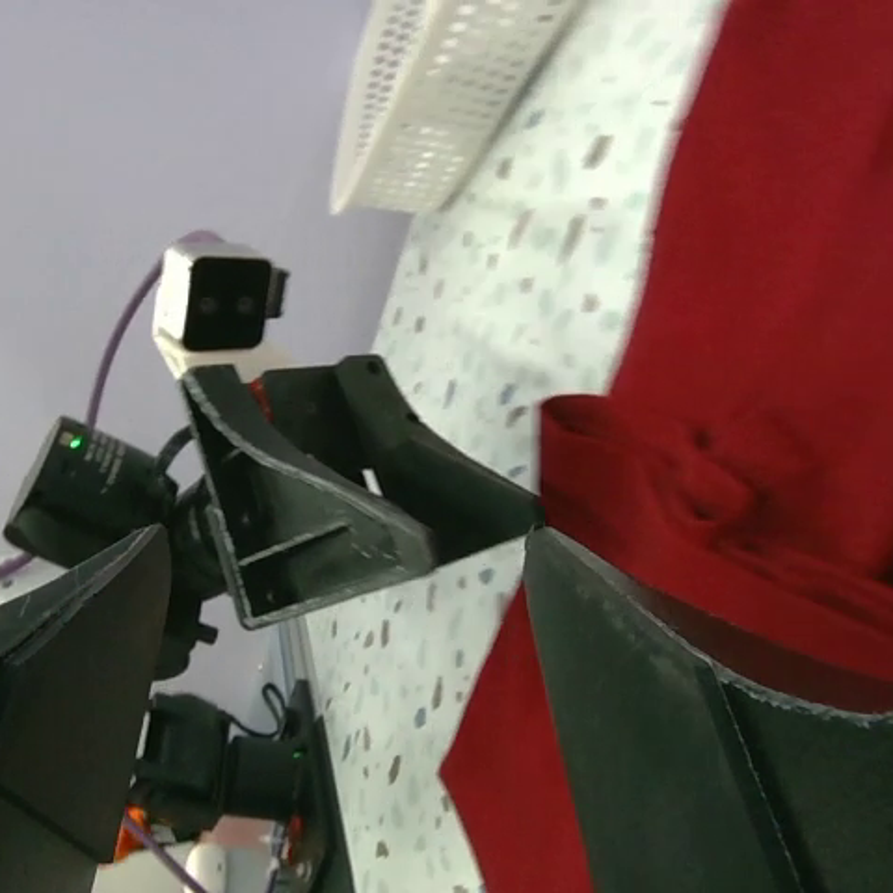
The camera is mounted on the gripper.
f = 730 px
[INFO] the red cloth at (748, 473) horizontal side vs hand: Right
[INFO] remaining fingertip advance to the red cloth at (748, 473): 5.0 centimeters
